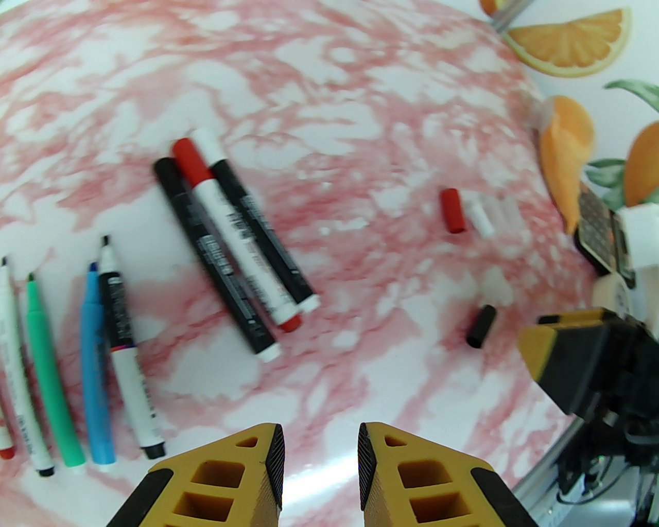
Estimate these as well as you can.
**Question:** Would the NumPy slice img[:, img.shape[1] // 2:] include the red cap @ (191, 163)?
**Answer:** No

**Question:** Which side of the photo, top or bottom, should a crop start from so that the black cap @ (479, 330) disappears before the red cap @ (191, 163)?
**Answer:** Bottom

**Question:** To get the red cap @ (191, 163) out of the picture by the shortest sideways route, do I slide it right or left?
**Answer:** Left

